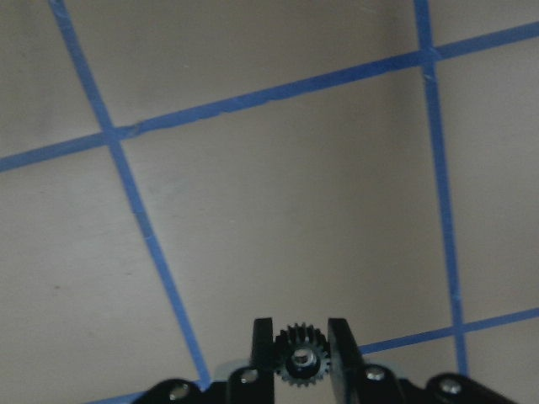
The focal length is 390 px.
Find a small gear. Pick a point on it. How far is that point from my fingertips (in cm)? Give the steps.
Where the fingertips would meet: at (300, 342), depth ≈ 16.0 cm
Small gear: at (301, 347), depth ≈ 15.0 cm
Ahead = object depth - fingertip depth = 15.0 - 16.0 = -1.0 cm
Right of the fingertips ≈ 0.0 cm
Down from the fingertips ≈ -0.2 cm
Distance = √(ahead² + right² + down²) = √((-1.0)² + 0.0² + (-0.2)²) = 1.0 cm
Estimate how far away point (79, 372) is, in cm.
36.6
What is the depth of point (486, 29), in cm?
27.3
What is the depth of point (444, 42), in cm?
27.5
